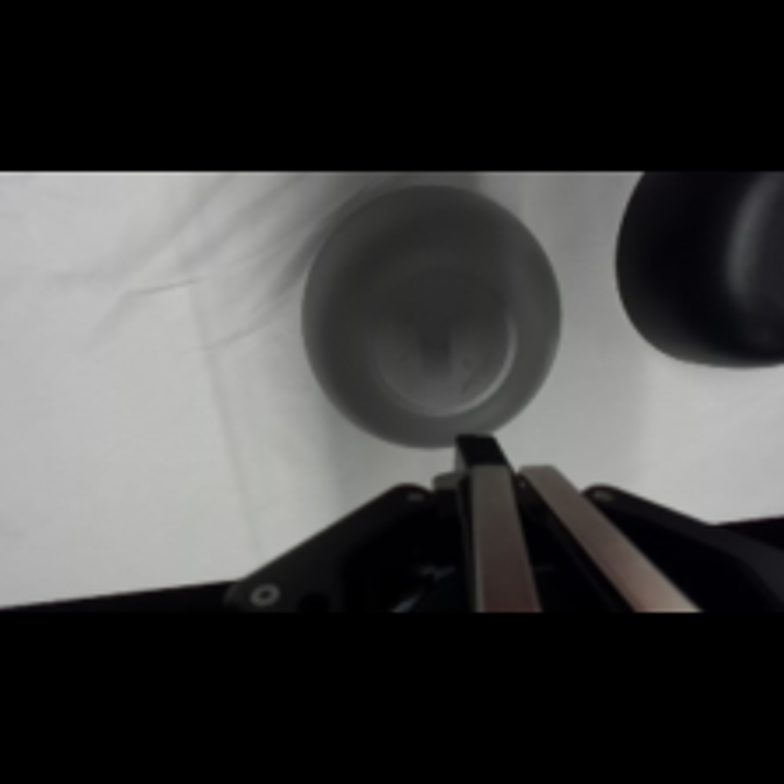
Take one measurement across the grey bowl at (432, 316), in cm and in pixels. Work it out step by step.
Real span ≈ 15.5 cm
Edge pixels: (306, 316), (558, 316)
Span in pixels = 558 - 306 = 252 px
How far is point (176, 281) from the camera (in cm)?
28.1
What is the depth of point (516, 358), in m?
0.248
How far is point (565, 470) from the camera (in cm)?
34.1
